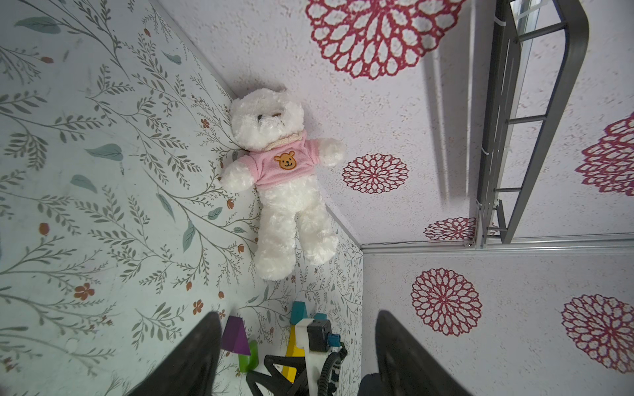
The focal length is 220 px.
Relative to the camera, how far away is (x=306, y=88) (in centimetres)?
41.5

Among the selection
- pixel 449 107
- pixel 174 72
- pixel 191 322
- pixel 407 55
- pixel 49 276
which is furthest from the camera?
pixel 449 107

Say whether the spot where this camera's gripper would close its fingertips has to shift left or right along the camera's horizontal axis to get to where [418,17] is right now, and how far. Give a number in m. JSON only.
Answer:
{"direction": "right", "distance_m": 0.162}

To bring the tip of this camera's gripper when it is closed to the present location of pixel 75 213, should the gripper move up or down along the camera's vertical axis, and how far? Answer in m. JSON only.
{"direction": "up", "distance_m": 0.035}

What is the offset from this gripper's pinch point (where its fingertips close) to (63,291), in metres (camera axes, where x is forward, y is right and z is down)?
(0.103, -0.214, 0.031)

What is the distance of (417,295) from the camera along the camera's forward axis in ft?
2.71

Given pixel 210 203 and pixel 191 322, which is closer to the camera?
pixel 191 322

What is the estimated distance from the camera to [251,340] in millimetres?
364

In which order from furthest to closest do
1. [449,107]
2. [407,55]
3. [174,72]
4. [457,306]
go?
1. [457,306]
2. [449,107]
3. [407,55]
4. [174,72]

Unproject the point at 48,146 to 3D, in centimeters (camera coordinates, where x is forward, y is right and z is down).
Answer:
(20.4, -23.4, -4.3)

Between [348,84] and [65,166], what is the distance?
15.59 inches

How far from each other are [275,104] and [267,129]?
0.04 metres

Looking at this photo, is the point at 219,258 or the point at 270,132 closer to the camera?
the point at 219,258

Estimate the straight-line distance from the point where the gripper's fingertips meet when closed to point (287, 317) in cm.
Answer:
39.7

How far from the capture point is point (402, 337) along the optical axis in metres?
0.08

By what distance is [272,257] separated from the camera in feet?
1.14

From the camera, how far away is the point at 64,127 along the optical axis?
215 mm

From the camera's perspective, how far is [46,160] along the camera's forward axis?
0.20 m

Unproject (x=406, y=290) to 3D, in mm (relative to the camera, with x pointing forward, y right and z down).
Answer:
(848, 403, 340)

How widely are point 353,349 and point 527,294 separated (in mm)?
566

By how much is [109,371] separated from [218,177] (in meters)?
0.24

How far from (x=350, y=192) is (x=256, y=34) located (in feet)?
1.49

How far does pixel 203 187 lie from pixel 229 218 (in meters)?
0.06

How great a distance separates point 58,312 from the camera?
0.636 feet

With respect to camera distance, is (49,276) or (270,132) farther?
(270,132)

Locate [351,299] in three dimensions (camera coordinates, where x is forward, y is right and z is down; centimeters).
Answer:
(73.7, 16.4, 32.2)

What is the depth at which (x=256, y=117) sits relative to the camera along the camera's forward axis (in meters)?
0.36
